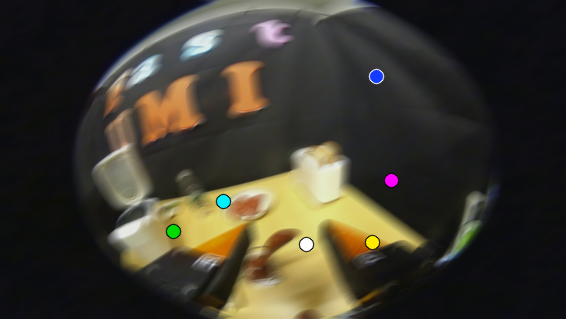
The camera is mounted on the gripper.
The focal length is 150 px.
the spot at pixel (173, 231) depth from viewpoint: 398 millimetres
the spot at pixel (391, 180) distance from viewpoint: 571 millimetres
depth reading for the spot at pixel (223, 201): 609 millimetres
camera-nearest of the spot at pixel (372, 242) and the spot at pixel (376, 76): The spot at pixel (372, 242)
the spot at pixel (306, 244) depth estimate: 330 millimetres
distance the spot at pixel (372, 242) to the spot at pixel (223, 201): 652 millimetres
